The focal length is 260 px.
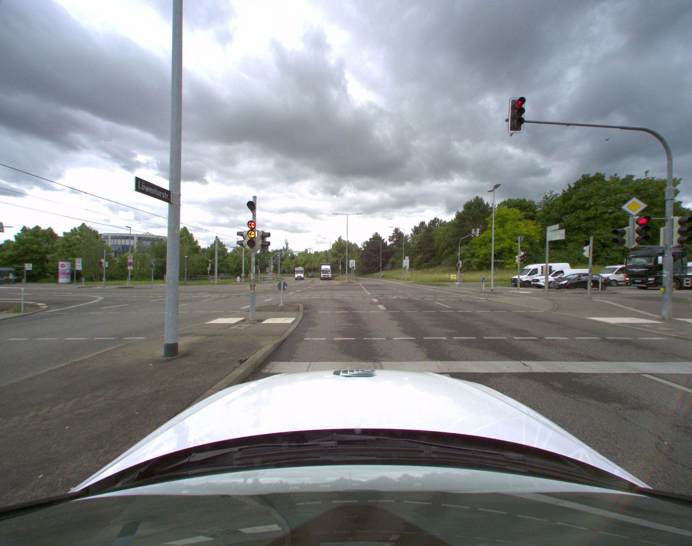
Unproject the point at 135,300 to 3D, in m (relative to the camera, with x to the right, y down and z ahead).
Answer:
(-13.04, 1.74, 15.65)

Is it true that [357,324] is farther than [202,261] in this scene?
No

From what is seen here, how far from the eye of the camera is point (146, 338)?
5.72 metres

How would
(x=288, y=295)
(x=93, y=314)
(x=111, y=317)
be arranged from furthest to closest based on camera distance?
1. (x=288, y=295)
2. (x=93, y=314)
3. (x=111, y=317)

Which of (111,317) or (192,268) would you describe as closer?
(111,317)

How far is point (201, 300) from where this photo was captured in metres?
15.5

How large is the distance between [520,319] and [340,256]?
54502 millimetres

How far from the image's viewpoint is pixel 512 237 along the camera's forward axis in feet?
152

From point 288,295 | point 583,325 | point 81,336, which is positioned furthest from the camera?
point 288,295

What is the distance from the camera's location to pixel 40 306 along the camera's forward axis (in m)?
13.0

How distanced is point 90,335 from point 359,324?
683 centimetres

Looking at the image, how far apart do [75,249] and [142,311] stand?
61469mm

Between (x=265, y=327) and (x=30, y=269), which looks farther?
(x=30, y=269)

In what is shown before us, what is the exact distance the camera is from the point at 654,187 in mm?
39305

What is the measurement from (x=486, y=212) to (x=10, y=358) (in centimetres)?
5889

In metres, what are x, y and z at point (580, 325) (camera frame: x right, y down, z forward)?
(6.39, 1.49, 7.21)

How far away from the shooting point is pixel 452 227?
186 feet

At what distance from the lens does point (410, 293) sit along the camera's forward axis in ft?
62.2

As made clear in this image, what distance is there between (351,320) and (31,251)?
78042mm

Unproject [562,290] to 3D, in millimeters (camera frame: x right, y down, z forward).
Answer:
(16234, 1423, 19850)

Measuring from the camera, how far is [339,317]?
875 cm

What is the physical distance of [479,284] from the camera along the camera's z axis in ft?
109

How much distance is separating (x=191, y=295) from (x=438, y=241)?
5375cm
